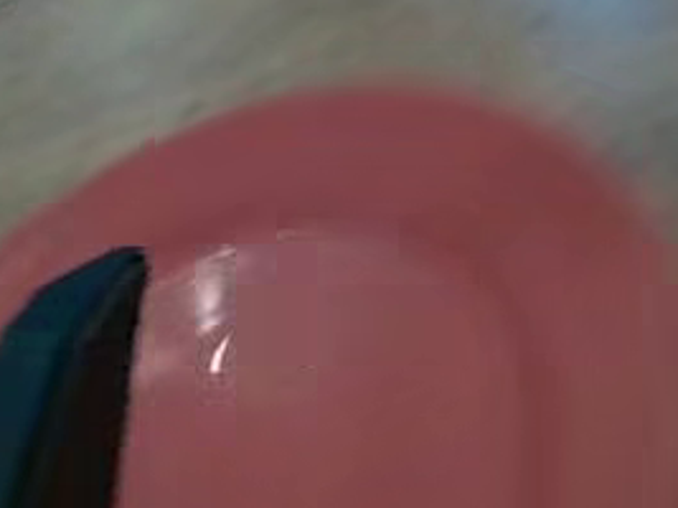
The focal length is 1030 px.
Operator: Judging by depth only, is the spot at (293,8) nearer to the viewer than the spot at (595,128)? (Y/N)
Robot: N
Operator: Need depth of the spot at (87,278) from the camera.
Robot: 9.7 centimetres or so.
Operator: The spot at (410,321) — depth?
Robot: About 19.5 centimetres.
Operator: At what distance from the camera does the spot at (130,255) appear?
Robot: Its depth is about 10.4 centimetres.
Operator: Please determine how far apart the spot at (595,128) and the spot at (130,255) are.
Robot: About 13.7 centimetres apart.
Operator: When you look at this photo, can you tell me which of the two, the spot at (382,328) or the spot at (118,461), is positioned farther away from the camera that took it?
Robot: That's the spot at (382,328).
